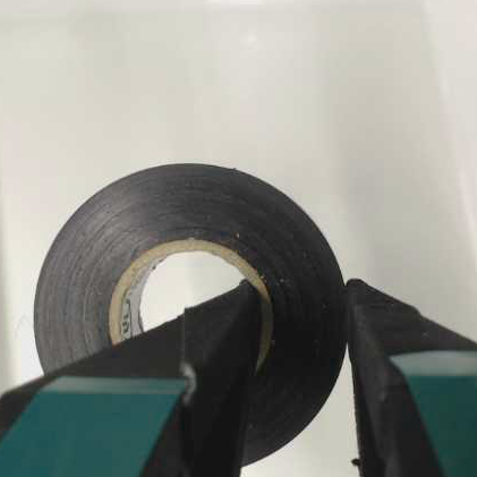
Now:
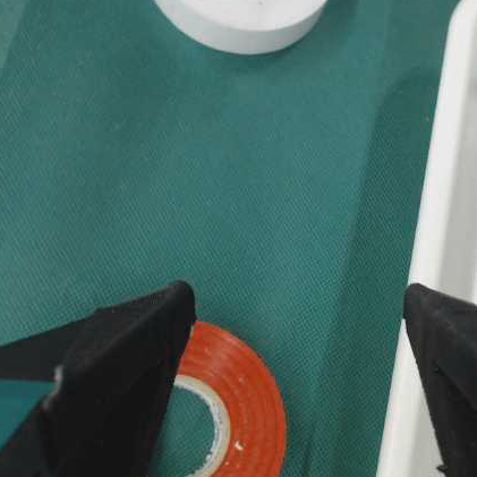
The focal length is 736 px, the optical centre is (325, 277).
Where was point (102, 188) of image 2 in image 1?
out of view
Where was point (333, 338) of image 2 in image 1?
out of view
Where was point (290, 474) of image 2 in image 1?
out of view
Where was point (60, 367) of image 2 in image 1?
on the gripper
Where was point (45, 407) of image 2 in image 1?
on the gripper
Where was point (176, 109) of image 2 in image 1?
out of view
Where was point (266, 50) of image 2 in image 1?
out of view
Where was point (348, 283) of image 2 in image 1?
out of view
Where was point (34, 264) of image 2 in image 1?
out of view
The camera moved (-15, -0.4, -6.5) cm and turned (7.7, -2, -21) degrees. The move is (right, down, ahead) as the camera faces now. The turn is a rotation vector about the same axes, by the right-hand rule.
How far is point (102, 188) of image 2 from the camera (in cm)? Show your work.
Same point in image 1: out of view, so can't triangulate
Depth by eye ≈ 26.4 cm
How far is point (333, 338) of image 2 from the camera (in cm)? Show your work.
Same point in image 1: out of view, so can't triangulate
Depth by eye ≈ 27.6 cm
